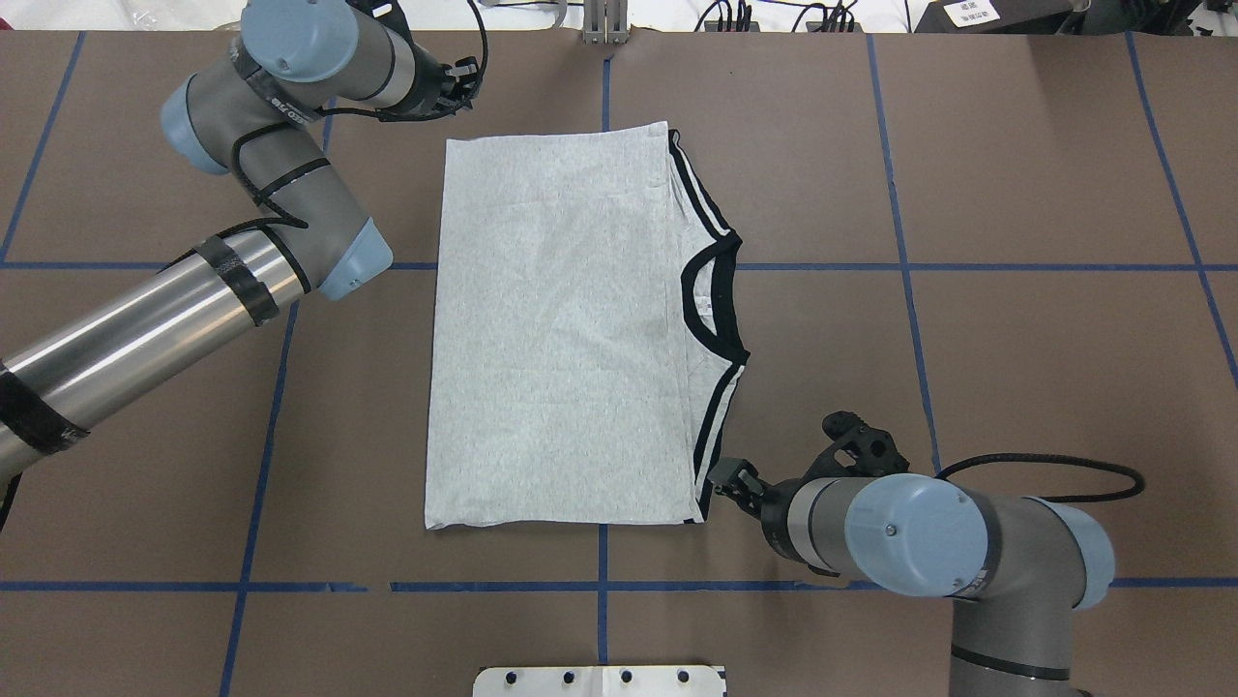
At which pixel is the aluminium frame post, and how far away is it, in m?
(604, 21), 0.991 m
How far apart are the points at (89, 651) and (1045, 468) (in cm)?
109.4
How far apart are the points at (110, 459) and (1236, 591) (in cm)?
130.6
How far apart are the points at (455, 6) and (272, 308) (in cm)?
84.3
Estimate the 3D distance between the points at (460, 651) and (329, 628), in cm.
14.7
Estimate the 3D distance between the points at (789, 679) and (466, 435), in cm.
45.4
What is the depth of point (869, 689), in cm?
72.3
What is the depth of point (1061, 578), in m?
0.462
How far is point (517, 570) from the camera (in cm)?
76.2
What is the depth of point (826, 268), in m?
0.899
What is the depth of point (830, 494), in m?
0.516
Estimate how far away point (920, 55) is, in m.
1.029
